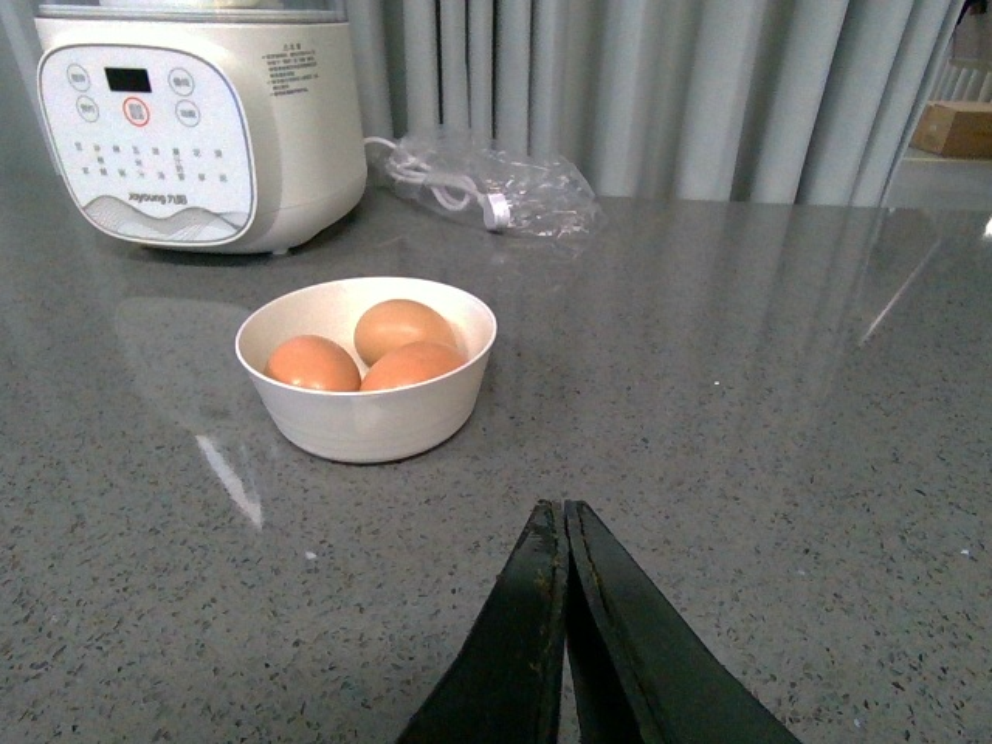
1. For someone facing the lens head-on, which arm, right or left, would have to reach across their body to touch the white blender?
Left
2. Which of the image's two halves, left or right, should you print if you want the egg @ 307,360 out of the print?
Right
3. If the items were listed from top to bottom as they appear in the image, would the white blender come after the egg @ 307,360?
No
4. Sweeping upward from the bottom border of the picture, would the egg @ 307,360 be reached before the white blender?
Yes
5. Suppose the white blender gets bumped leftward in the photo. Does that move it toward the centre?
No
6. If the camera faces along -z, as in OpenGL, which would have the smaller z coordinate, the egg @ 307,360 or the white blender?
The white blender
